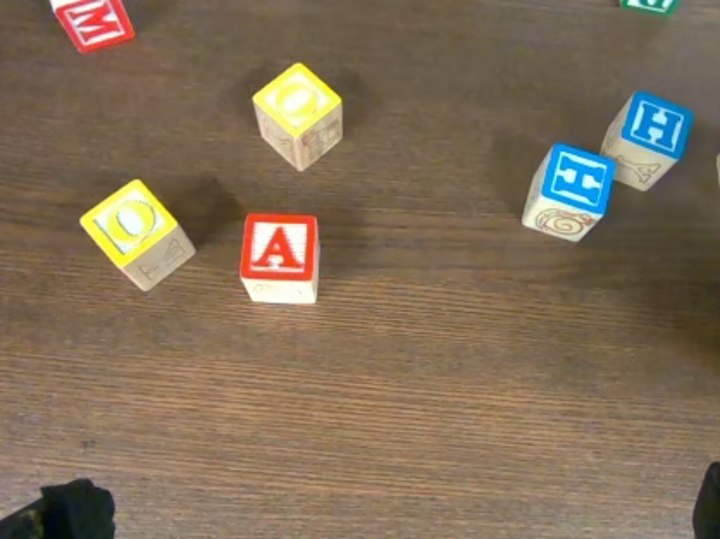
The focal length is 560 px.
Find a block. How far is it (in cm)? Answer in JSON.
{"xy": [131, 224], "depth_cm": 23.5}
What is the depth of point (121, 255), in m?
0.232
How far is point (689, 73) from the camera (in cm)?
31.5
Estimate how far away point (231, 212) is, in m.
0.273
